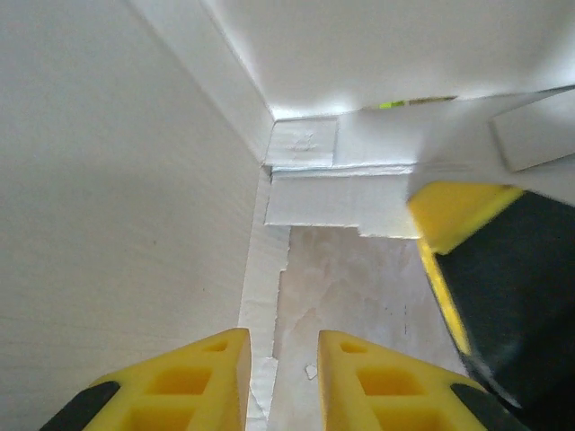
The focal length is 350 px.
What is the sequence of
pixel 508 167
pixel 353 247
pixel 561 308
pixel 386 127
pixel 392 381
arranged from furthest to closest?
1. pixel 353 247
2. pixel 386 127
3. pixel 508 167
4. pixel 561 308
5. pixel 392 381

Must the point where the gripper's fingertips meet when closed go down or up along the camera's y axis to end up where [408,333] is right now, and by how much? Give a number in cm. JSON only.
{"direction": "down", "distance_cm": 5.1}

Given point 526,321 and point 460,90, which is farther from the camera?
point 460,90

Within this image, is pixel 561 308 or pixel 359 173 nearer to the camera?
pixel 561 308

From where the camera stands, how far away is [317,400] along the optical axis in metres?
0.174

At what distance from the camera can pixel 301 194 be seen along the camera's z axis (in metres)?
0.167

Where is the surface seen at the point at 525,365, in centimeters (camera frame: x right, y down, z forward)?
(6.9, 4.2, 9.9)

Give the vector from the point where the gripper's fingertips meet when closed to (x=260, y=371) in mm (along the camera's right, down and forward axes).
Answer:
(-10, 30, 55)

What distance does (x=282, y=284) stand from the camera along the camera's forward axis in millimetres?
168

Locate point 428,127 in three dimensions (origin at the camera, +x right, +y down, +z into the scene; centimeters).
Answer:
(6.3, -3.9, 15.2)

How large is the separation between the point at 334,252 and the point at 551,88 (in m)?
0.124

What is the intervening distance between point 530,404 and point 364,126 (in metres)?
0.120

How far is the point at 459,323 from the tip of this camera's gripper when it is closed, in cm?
5.6

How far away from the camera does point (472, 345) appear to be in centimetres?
10.4

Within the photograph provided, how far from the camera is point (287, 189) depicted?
0.170 m

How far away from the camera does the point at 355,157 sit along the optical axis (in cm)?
16.0

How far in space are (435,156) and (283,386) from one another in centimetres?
12.0

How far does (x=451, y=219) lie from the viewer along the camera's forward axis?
4.71 inches

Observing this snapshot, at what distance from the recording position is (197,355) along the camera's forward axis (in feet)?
0.246

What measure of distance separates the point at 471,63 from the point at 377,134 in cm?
4.4

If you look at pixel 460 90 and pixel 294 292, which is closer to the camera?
pixel 460 90

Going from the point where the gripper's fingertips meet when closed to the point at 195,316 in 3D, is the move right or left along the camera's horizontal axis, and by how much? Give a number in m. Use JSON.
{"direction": "left", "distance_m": 0.032}

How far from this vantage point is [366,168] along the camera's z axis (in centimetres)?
15.8

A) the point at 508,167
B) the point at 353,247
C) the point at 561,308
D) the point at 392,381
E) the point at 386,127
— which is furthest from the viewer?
the point at 353,247

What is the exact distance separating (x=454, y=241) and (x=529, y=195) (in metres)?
0.026

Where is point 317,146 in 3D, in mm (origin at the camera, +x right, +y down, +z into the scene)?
(17, -34, 166)
